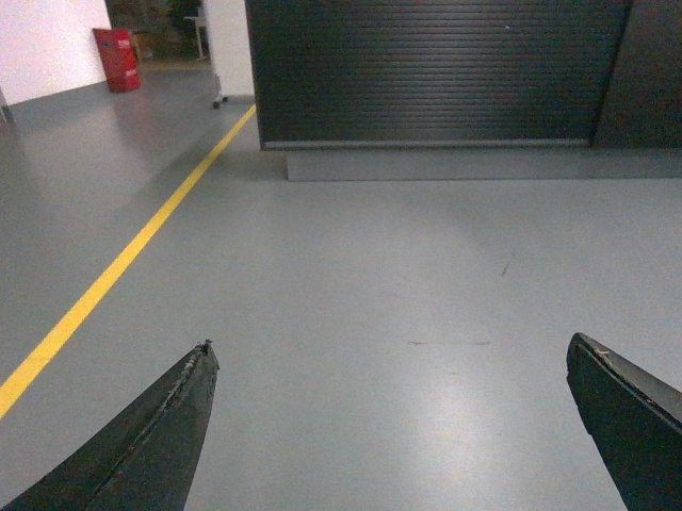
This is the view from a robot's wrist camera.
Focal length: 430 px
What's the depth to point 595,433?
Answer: 9.0 centimetres
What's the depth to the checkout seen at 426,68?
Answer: 146.9 centimetres
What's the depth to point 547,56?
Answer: 145.9 centimetres
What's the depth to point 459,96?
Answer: 151.4 centimetres
